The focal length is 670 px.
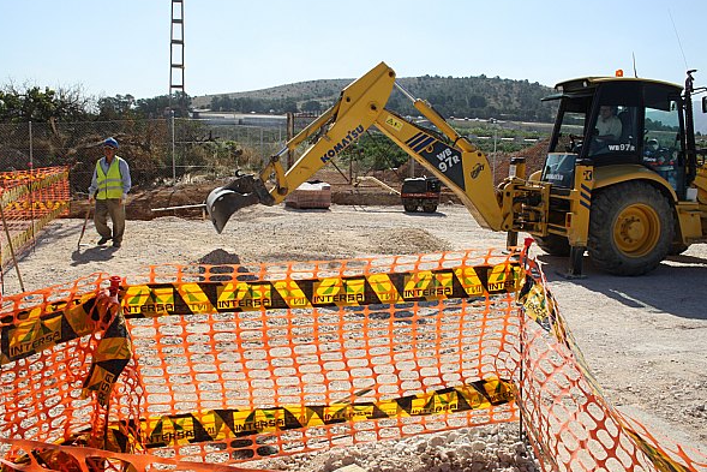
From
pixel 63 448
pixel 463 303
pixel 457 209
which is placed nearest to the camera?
pixel 63 448

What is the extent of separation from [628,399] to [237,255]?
21.4 ft

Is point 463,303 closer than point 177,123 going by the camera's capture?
Yes

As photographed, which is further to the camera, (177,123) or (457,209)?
(177,123)

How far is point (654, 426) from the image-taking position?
494 centimetres

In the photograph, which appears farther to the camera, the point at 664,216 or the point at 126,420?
the point at 664,216

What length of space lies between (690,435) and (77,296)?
4257 millimetres

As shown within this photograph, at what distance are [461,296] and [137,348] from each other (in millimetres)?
3451

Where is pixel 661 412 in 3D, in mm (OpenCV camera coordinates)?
(2396, 1371, 5237)

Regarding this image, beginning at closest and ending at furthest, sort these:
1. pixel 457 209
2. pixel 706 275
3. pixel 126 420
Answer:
pixel 126 420
pixel 706 275
pixel 457 209

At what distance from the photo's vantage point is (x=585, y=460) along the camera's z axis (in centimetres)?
424

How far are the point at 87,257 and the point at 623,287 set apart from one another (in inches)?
330

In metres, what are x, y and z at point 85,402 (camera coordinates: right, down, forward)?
(-1.97, 1.23, 4.94)

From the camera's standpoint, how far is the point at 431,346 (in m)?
6.54

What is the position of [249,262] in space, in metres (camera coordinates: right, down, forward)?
(-1.62, 0.41, 10.41)

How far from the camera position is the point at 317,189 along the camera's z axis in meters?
18.9

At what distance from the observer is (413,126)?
940cm

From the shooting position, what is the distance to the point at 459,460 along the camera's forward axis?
417cm

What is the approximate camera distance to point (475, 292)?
437 cm

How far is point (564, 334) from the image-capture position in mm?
3685

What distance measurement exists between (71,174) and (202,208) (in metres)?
6.13

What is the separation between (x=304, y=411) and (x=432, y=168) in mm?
6069

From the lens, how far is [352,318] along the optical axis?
7575mm
